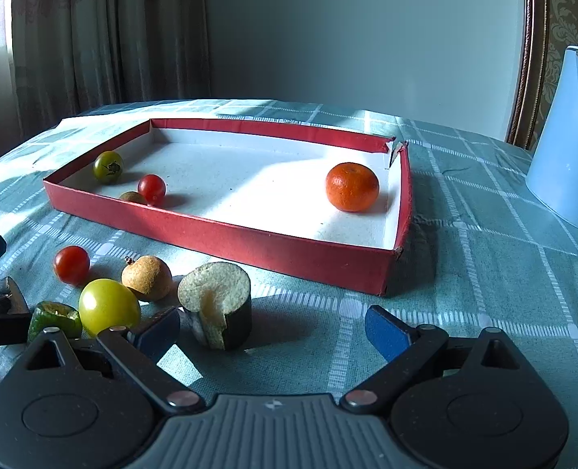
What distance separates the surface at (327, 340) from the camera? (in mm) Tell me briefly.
About 152 mm.
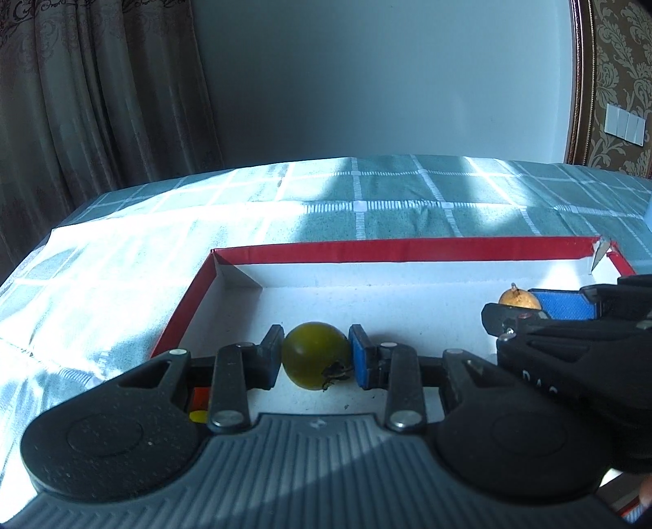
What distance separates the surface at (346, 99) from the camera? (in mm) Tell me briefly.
About 863 mm.
